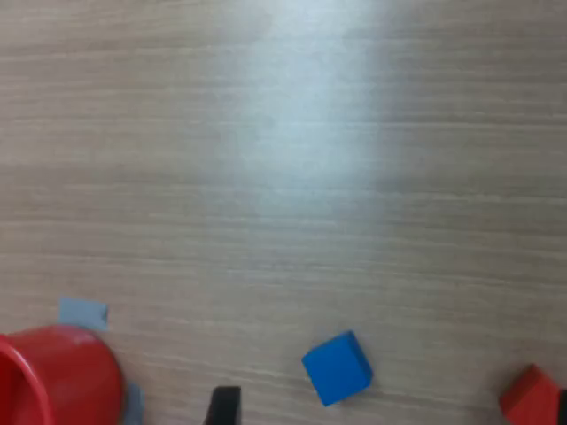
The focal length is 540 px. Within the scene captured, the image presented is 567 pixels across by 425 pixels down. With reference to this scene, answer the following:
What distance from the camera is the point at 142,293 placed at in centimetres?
32.3

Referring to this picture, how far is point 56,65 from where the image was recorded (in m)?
0.34

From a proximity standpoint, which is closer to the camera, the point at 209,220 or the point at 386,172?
the point at 386,172

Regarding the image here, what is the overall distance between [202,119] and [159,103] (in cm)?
3.0

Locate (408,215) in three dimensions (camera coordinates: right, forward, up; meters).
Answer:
(0.066, 0.284, -0.001)

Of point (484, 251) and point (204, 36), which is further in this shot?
point (204, 36)

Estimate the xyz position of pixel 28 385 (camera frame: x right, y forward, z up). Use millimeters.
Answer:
(-154, 333, -104)

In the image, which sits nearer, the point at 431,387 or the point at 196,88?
the point at 431,387

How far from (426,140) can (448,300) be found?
0.274ft

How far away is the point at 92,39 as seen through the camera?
338 millimetres

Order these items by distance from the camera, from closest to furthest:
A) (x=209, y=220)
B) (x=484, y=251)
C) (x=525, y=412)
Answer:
(x=525, y=412) < (x=484, y=251) < (x=209, y=220)

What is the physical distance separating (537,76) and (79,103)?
261 mm

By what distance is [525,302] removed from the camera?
26.8cm

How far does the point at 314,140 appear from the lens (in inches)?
11.77

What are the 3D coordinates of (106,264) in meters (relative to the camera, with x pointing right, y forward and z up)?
(-0.107, 0.330, -0.030)

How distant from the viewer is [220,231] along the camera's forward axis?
31.2 cm

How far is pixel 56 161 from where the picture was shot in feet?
1.12

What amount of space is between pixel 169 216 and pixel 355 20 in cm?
15.2

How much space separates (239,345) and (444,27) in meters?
0.20

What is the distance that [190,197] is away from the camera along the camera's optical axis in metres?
0.32

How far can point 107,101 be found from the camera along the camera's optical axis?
13.13 inches

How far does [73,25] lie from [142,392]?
0.23 meters

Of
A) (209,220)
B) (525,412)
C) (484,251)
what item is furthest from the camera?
(209,220)
